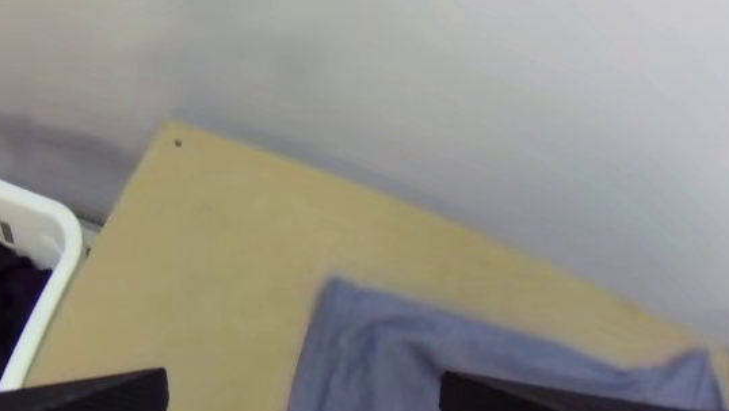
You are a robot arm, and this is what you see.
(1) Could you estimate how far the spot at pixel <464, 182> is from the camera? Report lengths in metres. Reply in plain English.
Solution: The distance between the camera and the spot at pixel <464, 182> comes out to 0.554m.
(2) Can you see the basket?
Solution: Yep.
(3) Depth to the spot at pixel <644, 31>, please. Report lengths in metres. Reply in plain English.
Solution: As far as I can tell, the spot at pixel <644, 31> is 0.370m from the camera.
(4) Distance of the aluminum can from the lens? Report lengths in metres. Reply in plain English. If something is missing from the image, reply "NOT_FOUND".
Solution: NOT_FOUND
